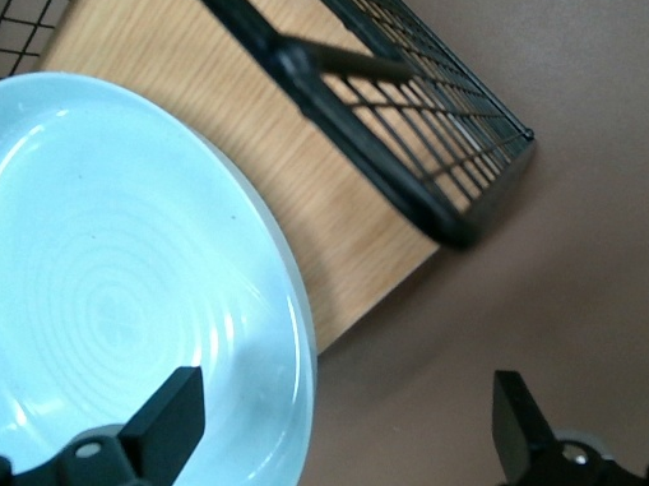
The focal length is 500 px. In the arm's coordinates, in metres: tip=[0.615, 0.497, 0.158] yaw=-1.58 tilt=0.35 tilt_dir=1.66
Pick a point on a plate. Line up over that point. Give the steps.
Plate: pixel (134, 260)
Spot straight below the gripper: (454, 258)
Error right in the image: about -0.116 m
Error up in the image: about 0.026 m
Image right, in the arm's axes = (cos(yaw), sin(yaw)) = (cos(-1.58), sin(-1.58)) = (-0.009, -1.000)
Image up, in the arm's axes = (-sin(yaw), cos(yaw)) = (1.000, -0.009)
Move = error right * image right + error up * image up = -0.116 * (-0.009, -1.000) + 0.026 * (1.000, -0.009) = (0.027, 0.116) m
New position = tip + move = (0.615, 0.497) + (0.027, 0.116) = (0.642, 0.613) m
Length of the move = sqrt(0.027^2 + 0.116^2) = 0.119 m
Already lined up (within 0.02 m)? 0.119 >= 0.02, so no
